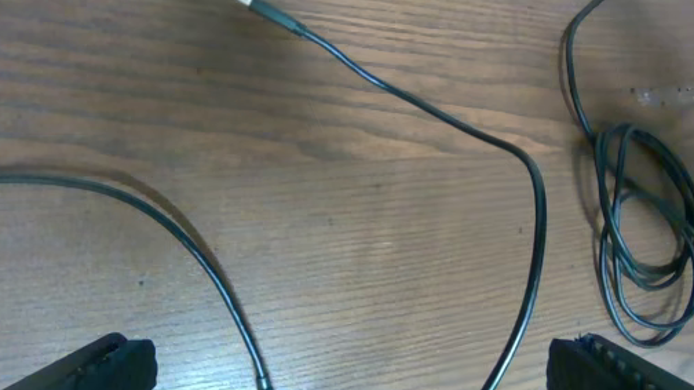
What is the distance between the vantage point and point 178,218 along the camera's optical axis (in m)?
0.234

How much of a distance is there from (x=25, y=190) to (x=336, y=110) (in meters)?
0.166

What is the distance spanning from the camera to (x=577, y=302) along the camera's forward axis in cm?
32.6

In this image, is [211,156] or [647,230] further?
[647,230]

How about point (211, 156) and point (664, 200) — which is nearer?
point (211, 156)

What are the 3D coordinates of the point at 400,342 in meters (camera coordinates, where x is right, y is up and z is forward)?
(0.032, -0.090, 0.269)

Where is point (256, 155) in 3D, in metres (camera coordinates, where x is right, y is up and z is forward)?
(-0.051, 0.022, 0.254)

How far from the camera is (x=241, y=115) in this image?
25.4cm

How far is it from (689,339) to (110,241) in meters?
0.441

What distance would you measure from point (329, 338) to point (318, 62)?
0.164 meters

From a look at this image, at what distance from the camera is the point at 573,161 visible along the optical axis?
1.125 feet

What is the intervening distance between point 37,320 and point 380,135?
0.206 m

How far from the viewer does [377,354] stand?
263mm

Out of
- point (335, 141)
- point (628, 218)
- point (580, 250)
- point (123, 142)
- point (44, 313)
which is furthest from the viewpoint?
point (628, 218)

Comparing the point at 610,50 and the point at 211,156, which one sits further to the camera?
the point at 610,50

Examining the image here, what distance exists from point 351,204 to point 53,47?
6.88 inches

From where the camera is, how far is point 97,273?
217 millimetres

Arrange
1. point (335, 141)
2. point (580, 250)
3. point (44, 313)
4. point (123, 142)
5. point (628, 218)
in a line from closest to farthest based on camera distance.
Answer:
point (44, 313) → point (123, 142) → point (335, 141) → point (580, 250) → point (628, 218)

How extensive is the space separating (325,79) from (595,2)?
0.262m

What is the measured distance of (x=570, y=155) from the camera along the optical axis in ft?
1.125

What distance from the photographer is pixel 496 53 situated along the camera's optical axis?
0.329 metres

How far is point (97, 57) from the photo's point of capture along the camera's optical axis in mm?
231

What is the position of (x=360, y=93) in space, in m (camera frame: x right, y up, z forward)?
(0.008, 0.064, 0.283)
